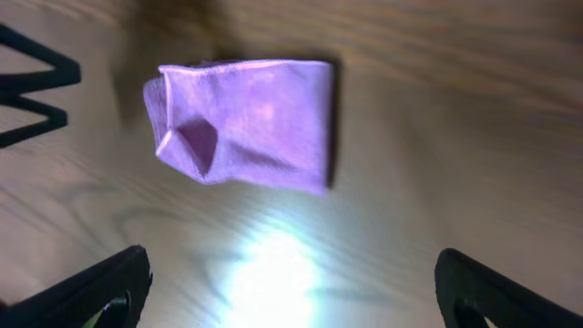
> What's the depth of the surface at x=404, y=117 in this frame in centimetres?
24.9 cm
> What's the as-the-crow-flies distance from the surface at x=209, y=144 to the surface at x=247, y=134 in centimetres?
3.6 cm
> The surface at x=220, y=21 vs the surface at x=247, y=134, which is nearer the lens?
The surface at x=247, y=134
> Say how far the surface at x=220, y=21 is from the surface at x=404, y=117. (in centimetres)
21.0 cm
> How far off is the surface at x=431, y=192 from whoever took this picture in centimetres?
24.0 cm
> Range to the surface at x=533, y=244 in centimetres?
21.7 cm
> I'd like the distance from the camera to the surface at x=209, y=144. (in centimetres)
26.6 cm
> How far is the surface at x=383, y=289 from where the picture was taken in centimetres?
24.6 cm
